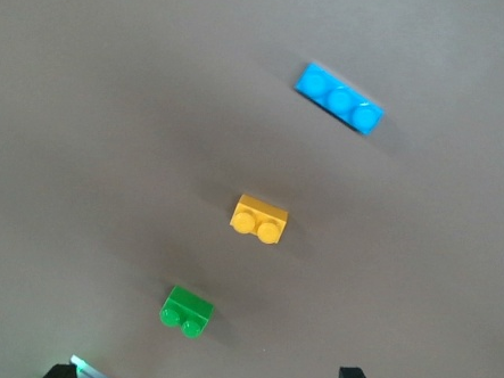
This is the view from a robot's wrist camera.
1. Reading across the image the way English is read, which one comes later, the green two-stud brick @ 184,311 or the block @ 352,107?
The block.
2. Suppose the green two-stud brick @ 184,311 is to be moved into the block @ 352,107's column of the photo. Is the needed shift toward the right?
Yes.
